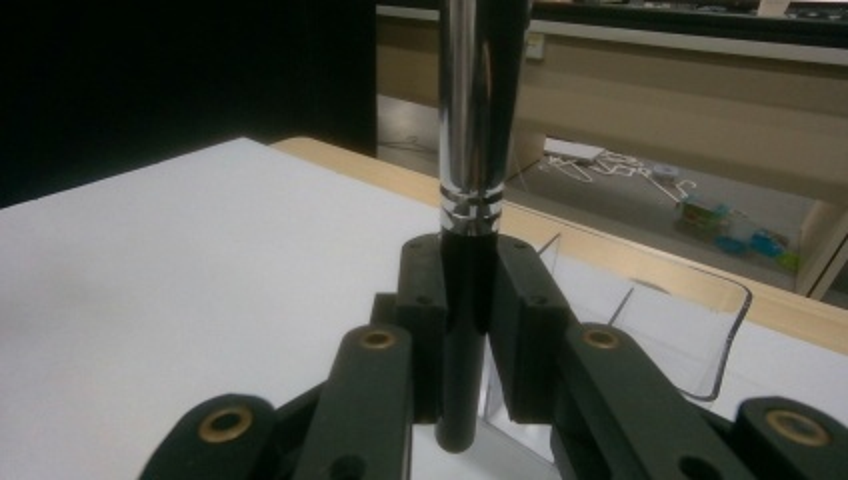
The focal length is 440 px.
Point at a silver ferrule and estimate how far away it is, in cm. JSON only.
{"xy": [485, 25], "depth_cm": 6.0}
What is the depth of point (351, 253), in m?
0.38
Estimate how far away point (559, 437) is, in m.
0.07
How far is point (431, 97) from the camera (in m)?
1.84
